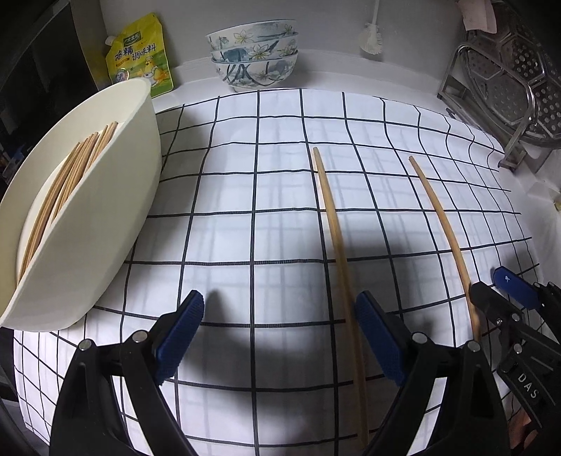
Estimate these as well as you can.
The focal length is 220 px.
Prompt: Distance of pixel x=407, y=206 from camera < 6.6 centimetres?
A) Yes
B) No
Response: B)

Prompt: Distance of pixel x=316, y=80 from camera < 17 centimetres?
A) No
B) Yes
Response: A)

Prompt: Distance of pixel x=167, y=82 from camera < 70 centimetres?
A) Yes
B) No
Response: A)

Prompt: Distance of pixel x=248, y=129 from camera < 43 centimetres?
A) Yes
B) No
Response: A)

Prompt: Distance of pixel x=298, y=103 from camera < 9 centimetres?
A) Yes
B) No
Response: B)

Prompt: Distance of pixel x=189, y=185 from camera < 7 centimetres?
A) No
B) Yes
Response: A)

